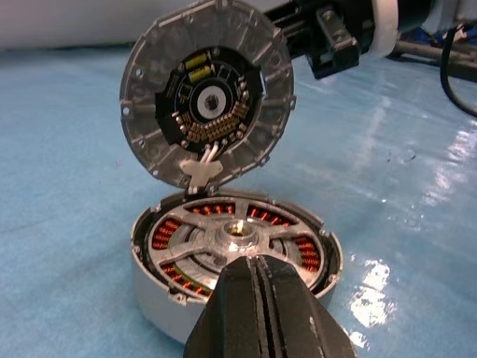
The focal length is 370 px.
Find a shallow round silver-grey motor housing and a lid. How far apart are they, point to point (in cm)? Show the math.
Shallow round silver-grey motor housing: pixel (186, 238), depth: about 16.6 cm
Lid: pixel (208, 99), depth: about 17.3 cm
Offset in the image plane: about 6.6 cm
Depth offset = 17.3 - 16.6 = 0.7 cm
Distance = sqrt(offset in the image plane^2 + depth offset^2) = sqrt(6.6^2 + 0.7^2) = 6.6 cm
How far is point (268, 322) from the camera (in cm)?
7.1
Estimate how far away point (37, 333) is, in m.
0.16
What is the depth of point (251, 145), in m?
0.19
